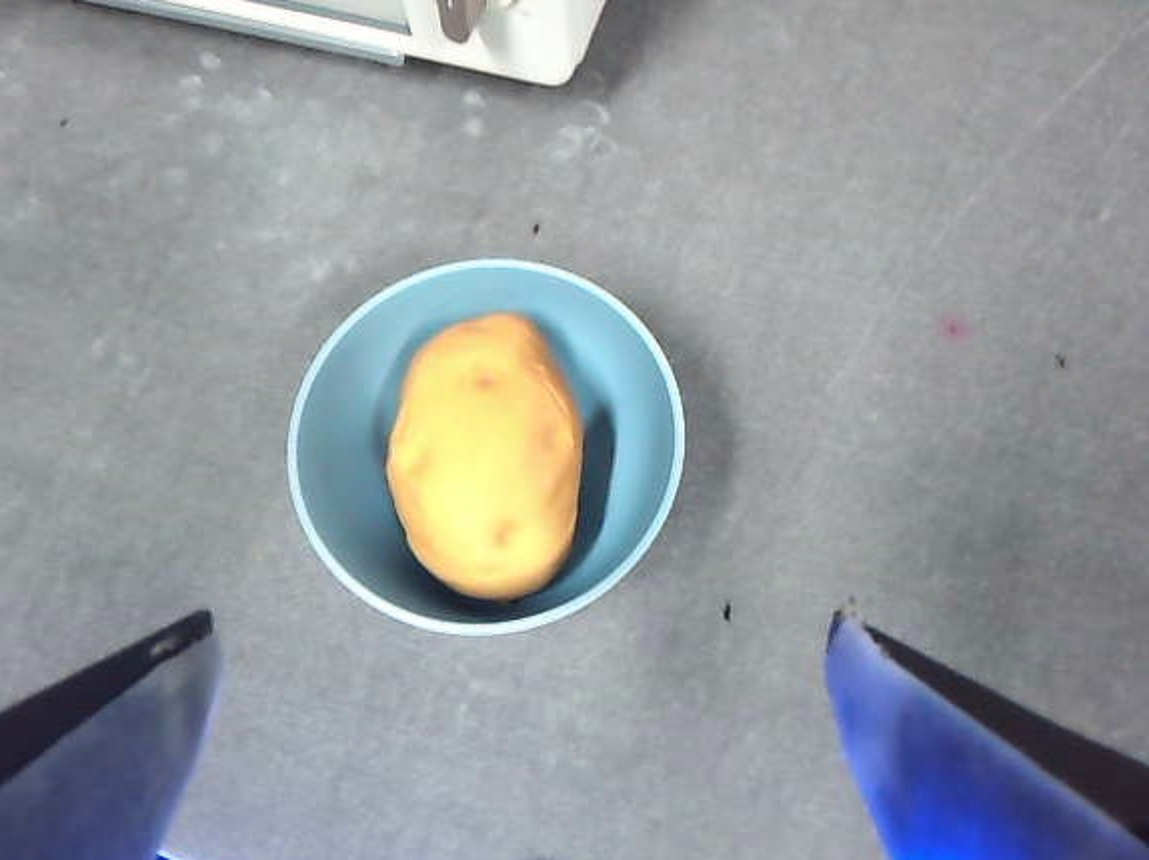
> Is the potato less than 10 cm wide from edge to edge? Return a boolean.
true
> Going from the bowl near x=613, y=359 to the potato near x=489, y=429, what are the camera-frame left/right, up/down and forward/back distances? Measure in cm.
left by 4.1 cm, down by 2.5 cm and back by 2.9 cm
